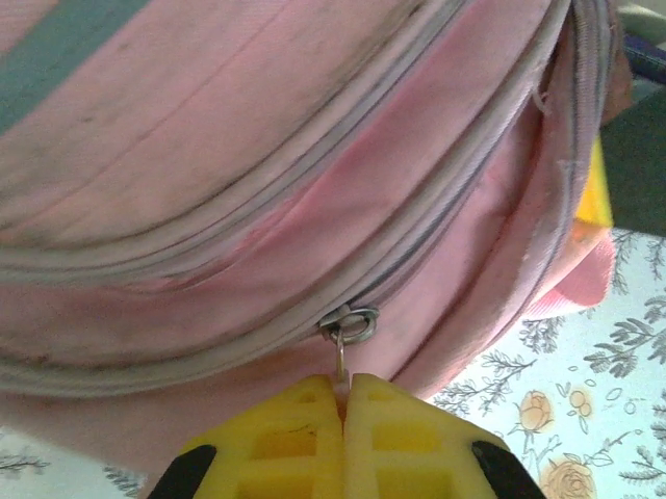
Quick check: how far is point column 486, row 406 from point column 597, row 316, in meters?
~0.083 meters
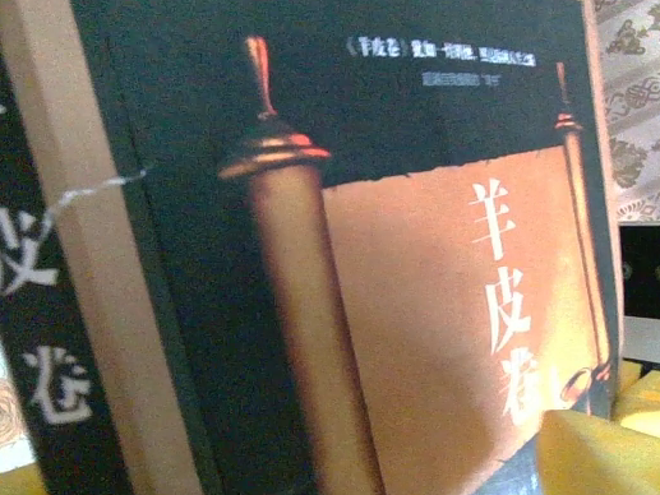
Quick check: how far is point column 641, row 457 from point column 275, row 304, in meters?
~0.057 meters
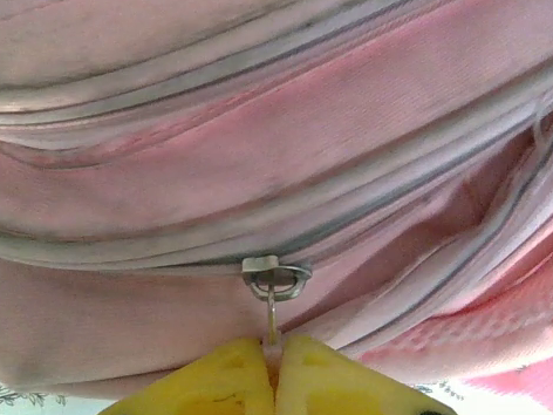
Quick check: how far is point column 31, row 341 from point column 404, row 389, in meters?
~0.095 meters
